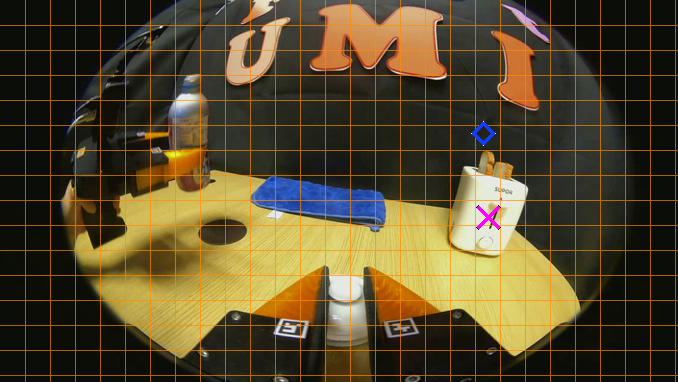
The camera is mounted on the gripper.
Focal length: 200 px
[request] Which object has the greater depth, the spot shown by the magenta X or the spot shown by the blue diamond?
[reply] The spot shown by the blue diamond
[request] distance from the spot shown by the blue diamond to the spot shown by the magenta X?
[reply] Roughly 0.281 m
